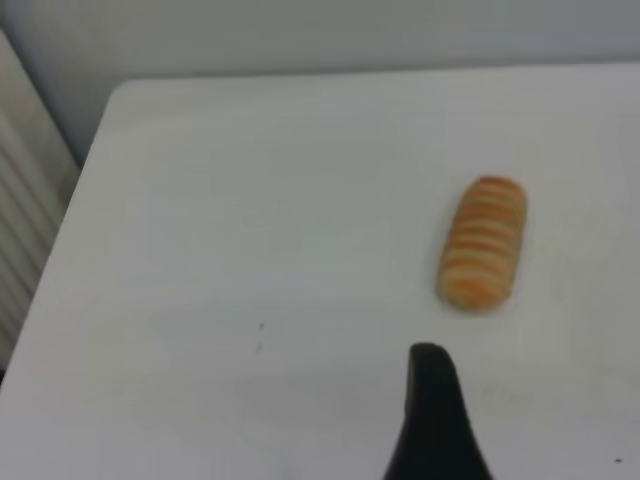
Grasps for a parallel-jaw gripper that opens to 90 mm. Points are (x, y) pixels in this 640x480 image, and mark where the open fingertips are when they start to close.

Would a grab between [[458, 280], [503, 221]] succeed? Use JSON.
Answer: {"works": false, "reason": "too_narrow"}

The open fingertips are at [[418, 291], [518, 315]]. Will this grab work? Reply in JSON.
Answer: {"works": false, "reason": "slips"}

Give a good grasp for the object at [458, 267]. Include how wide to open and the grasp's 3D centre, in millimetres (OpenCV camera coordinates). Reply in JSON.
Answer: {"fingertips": [[437, 236], [529, 256]], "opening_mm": 86, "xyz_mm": [146, -1, 577]}

